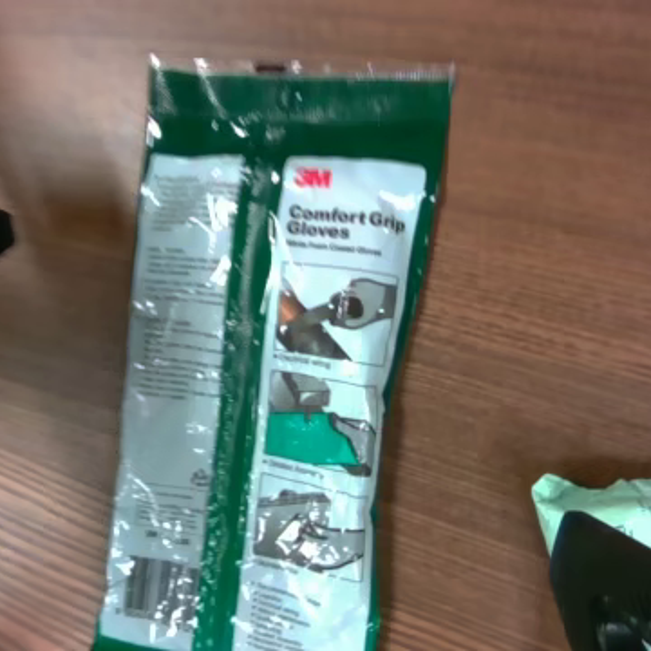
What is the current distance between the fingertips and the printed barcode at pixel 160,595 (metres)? 0.216
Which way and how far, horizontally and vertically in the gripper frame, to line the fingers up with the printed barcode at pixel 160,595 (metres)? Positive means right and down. [-0.053, 0.165]
